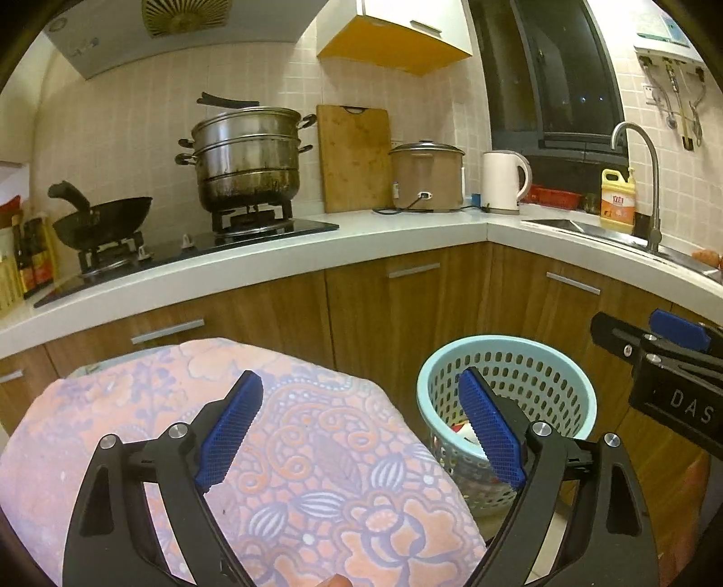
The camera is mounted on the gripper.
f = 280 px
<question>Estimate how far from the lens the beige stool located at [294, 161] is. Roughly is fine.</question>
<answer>I don't see the beige stool anywhere in the frame.</answer>
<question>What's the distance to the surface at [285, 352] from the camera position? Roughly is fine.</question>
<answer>I'd say 51 cm.</answer>
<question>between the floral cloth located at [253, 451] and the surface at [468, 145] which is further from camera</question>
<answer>The surface at [468, 145] is further.</answer>
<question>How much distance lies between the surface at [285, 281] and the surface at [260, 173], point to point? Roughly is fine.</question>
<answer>That's roughly 29 cm.</answer>
